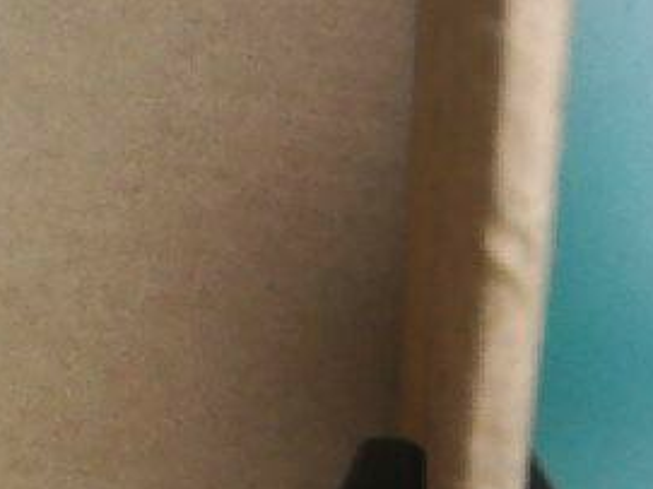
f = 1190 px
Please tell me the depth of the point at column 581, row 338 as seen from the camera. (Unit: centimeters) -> 18.7
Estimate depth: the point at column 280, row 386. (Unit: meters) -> 0.187
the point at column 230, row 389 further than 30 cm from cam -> No.
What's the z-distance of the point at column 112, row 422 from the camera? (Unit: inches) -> 7.6
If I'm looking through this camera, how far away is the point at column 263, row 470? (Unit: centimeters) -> 19.0
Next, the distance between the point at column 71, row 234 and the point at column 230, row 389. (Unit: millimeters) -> 34
